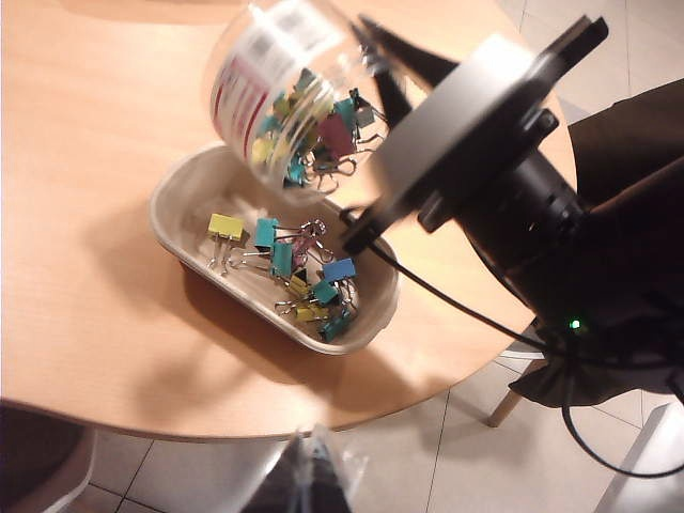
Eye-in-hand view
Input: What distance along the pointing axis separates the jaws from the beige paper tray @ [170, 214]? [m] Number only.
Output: 0.256
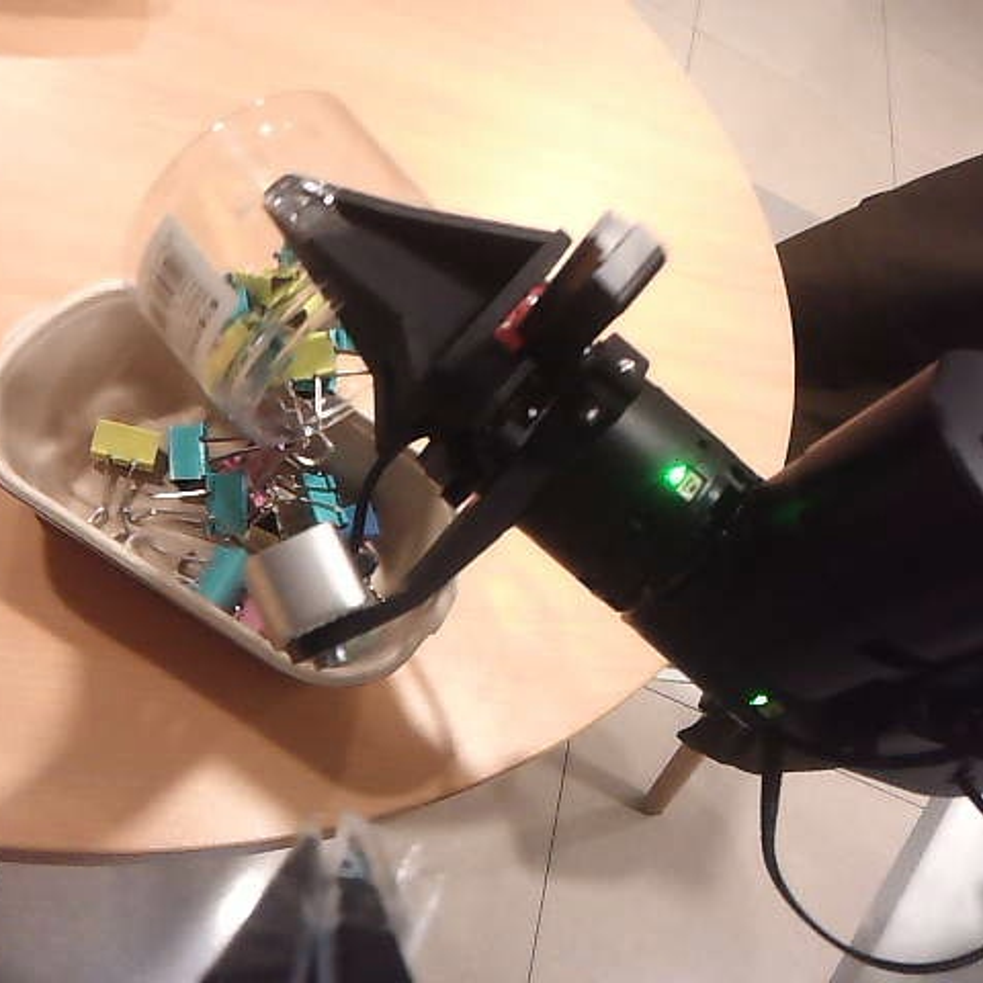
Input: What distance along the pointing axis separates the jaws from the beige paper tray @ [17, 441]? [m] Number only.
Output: 0.250
